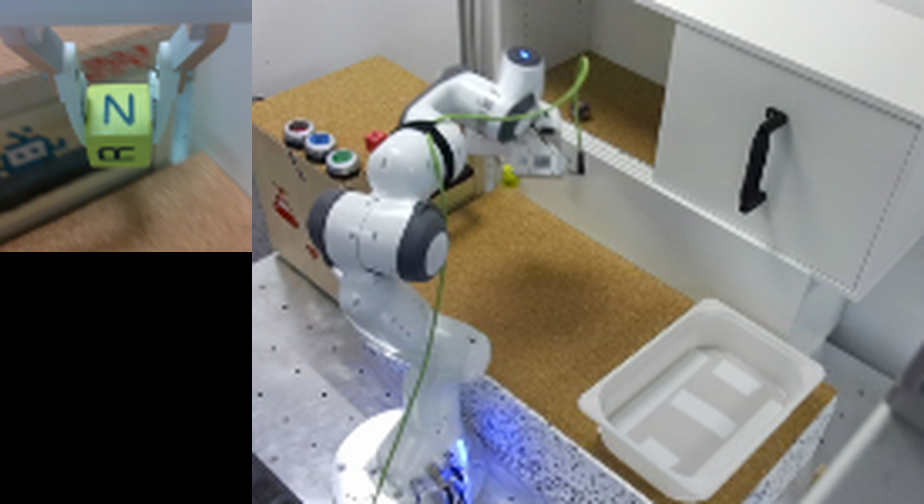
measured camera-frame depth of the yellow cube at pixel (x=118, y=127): 17.9 centimetres
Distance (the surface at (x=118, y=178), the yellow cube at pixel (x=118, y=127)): 31.2 centimetres
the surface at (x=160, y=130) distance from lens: 19.1 centimetres
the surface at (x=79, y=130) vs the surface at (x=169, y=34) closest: The surface at (x=79, y=130)
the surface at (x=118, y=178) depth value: 48.1 centimetres
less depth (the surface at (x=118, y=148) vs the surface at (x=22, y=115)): The surface at (x=118, y=148)
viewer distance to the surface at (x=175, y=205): 45.5 centimetres
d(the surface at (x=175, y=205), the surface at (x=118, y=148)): 29.2 centimetres
